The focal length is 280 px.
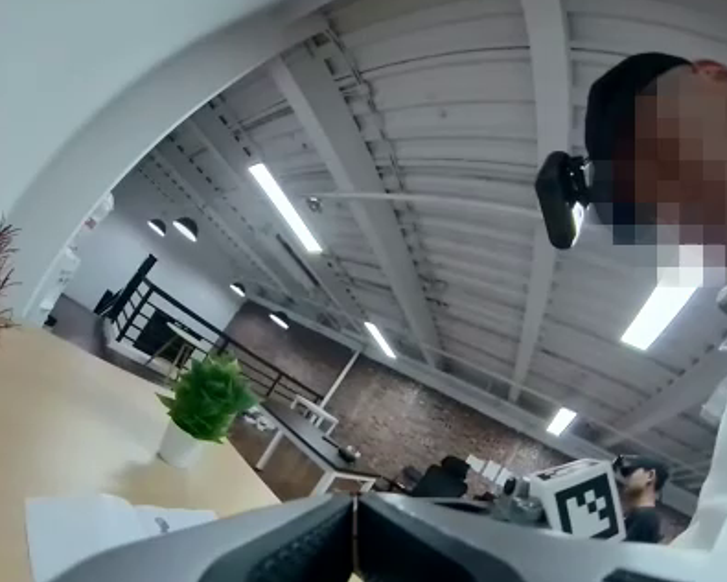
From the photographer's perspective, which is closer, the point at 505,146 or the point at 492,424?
the point at 505,146

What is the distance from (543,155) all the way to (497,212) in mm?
867

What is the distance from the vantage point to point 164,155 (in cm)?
396.2

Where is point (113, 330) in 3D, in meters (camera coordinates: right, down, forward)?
(-3.368, 0.357, 2.979)

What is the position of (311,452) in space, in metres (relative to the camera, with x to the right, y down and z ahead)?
(-0.329, 1.000, 1.529)

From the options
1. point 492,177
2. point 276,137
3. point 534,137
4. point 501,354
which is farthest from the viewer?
point 501,354

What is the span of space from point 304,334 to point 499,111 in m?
4.253

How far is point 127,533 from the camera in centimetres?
20.7

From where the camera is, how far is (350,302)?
4799 mm

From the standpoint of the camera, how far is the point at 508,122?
5.216ft

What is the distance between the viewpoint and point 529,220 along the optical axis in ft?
6.672

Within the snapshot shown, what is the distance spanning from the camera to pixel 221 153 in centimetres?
314.7

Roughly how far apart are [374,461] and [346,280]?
3017 millimetres

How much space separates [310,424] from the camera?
219.5 centimetres

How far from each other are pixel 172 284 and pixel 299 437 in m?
4.118

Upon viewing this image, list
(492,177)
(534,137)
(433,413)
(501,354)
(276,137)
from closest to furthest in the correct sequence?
(534,137), (492,177), (276,137), (501,354), (433,413)

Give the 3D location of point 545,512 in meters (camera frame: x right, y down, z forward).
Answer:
(0.136, 0.152, 0.138)

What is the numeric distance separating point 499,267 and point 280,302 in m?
3.841

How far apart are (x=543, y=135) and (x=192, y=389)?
1.783 m

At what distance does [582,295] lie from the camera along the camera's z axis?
2.150 meters

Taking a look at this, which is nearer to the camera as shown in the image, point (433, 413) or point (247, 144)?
point (247, 144)

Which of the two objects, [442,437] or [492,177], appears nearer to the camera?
[492,177]

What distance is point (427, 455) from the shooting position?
3.853 m
